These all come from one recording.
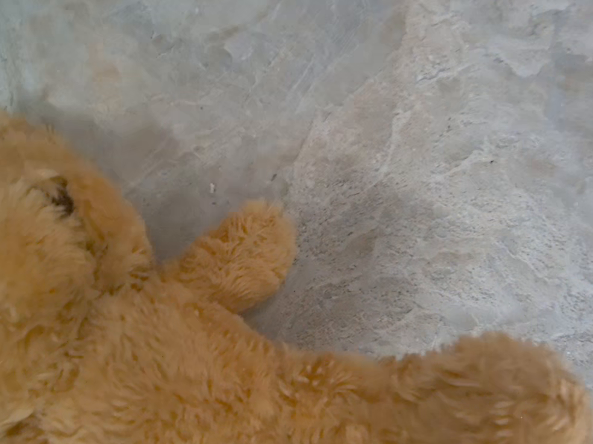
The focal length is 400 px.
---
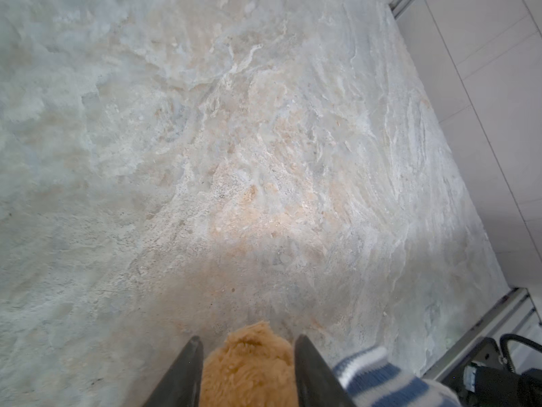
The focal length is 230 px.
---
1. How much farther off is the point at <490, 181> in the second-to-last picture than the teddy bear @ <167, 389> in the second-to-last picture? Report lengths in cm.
13.6 cm
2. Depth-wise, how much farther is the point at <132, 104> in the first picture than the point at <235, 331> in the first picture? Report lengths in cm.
7.4 cm
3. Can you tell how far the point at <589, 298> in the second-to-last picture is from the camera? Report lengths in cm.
27.3 cm
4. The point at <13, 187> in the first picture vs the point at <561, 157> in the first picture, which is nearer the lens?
The point at <13, 187> in the first picture
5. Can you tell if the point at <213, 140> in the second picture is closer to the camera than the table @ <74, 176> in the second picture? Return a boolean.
False
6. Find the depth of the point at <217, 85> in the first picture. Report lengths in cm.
24.4 cm
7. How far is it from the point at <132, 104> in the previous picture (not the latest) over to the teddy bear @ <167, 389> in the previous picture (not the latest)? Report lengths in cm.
16.0 cm
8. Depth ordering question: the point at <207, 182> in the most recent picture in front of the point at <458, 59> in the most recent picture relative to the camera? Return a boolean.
True
